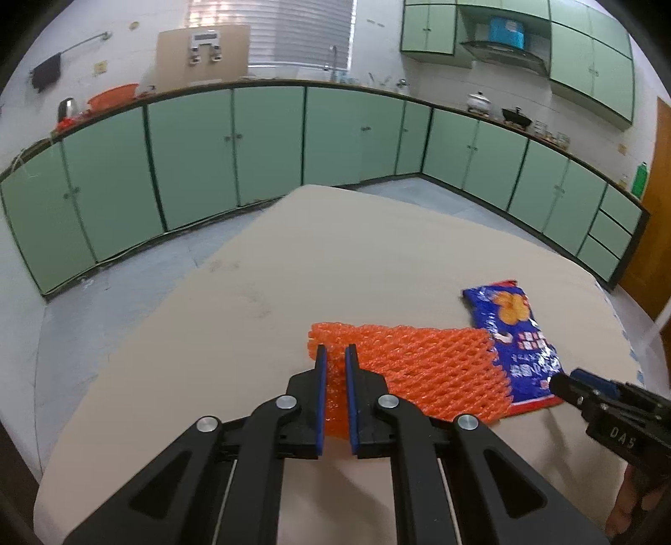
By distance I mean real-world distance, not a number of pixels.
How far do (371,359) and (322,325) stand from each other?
33mm

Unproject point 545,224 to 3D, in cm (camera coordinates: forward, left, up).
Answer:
(141.3, -157.7, 46.4)

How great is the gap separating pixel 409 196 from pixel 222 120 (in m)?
1.335

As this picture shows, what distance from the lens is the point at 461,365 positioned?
0.133 m

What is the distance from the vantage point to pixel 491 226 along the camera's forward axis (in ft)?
5.006

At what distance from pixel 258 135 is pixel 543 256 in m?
1.297

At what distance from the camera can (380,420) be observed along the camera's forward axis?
2.79 inches

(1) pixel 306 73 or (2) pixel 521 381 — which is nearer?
(2) pixel 521 381

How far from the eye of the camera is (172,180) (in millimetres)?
955

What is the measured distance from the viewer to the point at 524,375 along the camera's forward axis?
0.149 meters

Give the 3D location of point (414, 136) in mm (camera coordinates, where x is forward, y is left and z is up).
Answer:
(1813, -650, 1245)

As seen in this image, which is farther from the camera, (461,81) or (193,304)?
(461,81)

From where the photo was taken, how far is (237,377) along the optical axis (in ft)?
0.478

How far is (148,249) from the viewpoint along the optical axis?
3.489 feet

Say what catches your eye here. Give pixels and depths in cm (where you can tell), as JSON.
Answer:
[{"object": "orange foam net", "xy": [419, 369]}, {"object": "beige table", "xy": [335, 260], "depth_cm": 24.6}, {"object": "snack bag", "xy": [516, 336], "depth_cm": 17.5}]

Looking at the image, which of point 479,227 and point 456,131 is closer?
point 479,227

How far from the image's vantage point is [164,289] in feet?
2.882

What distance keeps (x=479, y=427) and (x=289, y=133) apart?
4.813ft
